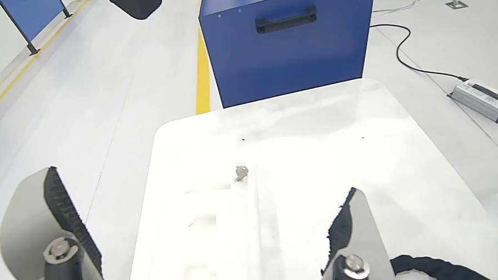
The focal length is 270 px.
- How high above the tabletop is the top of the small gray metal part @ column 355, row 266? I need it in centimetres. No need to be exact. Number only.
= 34
